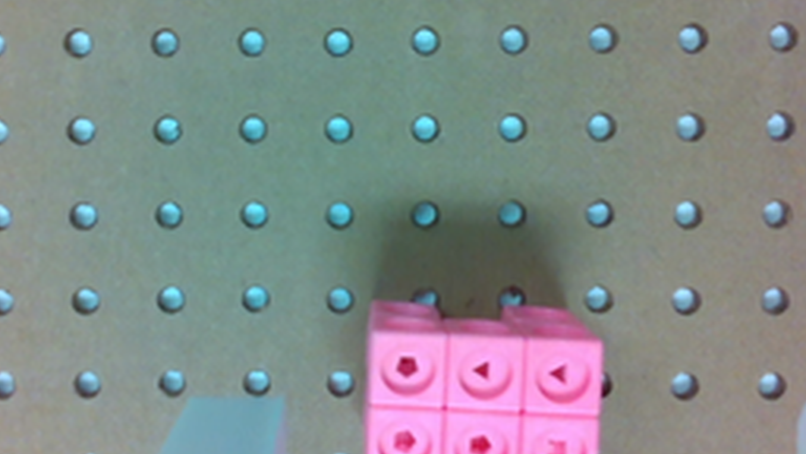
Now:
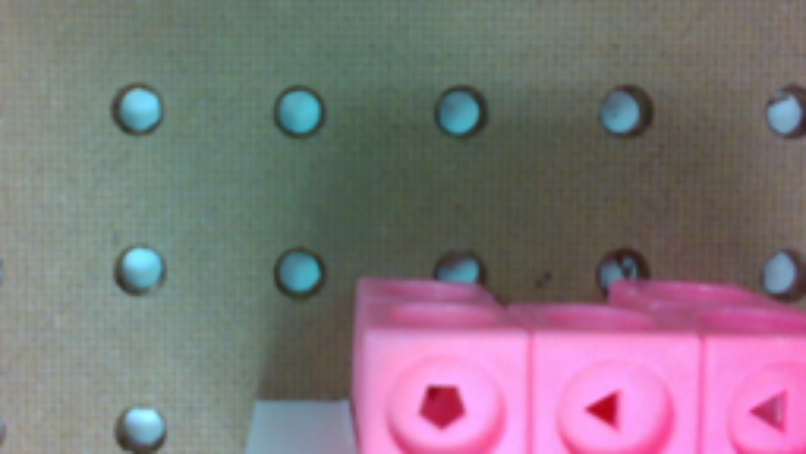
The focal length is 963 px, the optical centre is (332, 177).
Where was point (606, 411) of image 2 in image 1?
[483, 370]
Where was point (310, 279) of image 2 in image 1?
[345, 302]
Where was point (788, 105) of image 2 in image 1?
[600, 207]
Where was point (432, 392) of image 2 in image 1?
[403, 359]
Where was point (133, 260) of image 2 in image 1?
[251, 292]
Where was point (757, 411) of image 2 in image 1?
[552, 373]
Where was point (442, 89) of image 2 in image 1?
[415, 203]
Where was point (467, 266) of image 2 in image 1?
[430, 295]
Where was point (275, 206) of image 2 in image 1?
[327, 265]
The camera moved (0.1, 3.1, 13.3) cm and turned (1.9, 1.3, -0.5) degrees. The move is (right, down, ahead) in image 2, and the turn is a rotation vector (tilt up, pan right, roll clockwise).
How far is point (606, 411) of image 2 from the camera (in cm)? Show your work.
Match in image 1: (483, 370)
Lens distortion: small
Corrected for the turn = (483, 370) rotated by (-1.9, -1.3, 0.5) degrees = (460, 404)
Shift in x = 460 - 606 = -146 px
Pixels from centre = 460 - 332 = 128 px
Depth = (focal length * move right - pixels from centre * move ahead) / shift = (963 * 0.1 - 128 * 13.3) / (-146) = (96.3 - 1702.4) / (-146) = -1606.1 / (-146) = 11.0 cm
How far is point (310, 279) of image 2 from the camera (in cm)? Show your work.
Match in image 1: (345, 302)
Lens distortion: small
Corrected for the turn = (345, 302) rotated by (-1.9, -1.3, 0.5) degrees = (322, 335)
Shift in y = 335 - 279 = 56 px
Pixels from centre = 335 - 177 = 158 px
Depth = (focal length * move down - pixels from centre * move ahead) / shift = (963 * 3.1 - 158 * 13.3) / 56 = (2985.3 - 2101.4) / 56 = 883.9 / 56 = 15.8 cm
